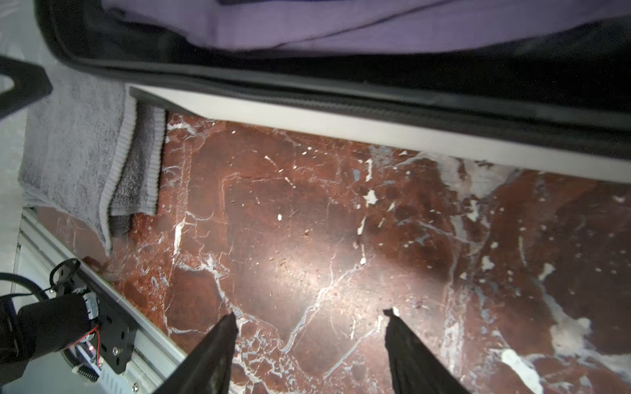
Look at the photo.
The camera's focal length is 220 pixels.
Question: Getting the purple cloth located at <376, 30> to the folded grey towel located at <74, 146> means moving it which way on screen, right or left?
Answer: left

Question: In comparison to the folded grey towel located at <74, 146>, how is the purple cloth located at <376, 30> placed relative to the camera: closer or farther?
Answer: closer

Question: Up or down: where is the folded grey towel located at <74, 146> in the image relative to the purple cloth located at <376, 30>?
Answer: down

